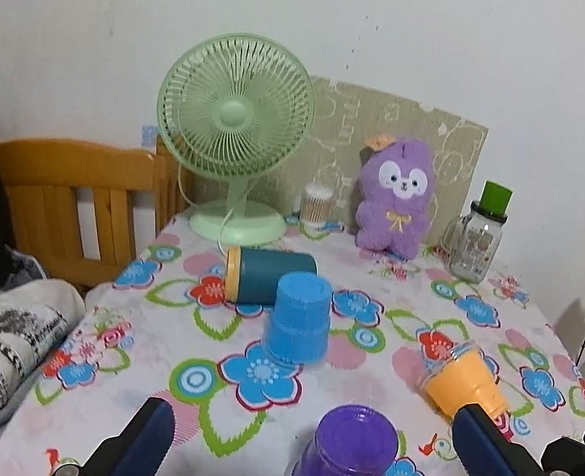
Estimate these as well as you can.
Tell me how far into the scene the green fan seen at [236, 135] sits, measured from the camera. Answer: 17.8 inches
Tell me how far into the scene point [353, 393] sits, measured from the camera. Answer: 12.3 inches
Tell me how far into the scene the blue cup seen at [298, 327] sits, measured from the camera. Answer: 12.6 inches
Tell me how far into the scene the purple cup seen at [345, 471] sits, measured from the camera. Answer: 6.4 inches
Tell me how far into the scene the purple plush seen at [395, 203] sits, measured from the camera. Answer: 23.3 inches
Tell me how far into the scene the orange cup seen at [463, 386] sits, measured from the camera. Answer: 10.6 inches
